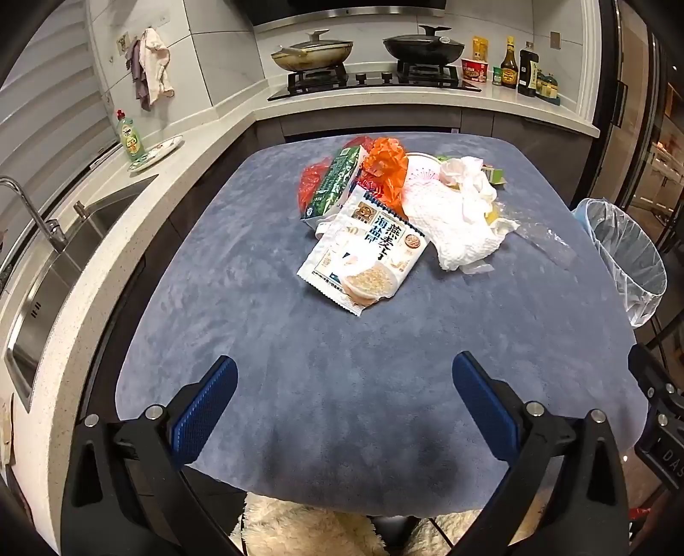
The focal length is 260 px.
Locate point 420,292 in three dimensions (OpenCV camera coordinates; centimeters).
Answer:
(8.1, 1.5, 26.9)

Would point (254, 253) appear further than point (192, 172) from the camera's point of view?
No

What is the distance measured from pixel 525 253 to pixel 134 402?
52.8cm

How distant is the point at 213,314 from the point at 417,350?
0.235 metres

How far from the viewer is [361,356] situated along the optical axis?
9.24 inches

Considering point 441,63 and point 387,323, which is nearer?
point 387,323

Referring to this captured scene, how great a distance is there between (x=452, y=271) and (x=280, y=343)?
202mm

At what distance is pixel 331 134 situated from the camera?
2.538 feet

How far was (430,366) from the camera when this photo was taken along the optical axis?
0.217 meters

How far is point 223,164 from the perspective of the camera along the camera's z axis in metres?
0.581

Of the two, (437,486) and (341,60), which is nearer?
(437,486)

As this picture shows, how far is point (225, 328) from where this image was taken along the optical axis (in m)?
0.275

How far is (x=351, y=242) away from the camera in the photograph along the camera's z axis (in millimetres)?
271

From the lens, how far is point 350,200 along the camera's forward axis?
27.0cm

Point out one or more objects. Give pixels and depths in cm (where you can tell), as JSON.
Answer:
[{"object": "clear bag", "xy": [624, 256]}, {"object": "white oatmeal packet", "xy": [363, 252], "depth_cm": 26.8}, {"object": "blue-covered table", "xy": [265, 342], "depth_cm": 25.7}, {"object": "sink", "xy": [55, 274]}, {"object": "fluffy cream cushion", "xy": [299, 530]}, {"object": "green carton", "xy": [333, 184], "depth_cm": 30.6}]

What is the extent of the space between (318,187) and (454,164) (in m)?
0.171

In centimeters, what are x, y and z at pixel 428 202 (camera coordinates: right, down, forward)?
(9.9, -8.7, 28.3)

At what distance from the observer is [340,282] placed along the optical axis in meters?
0.262
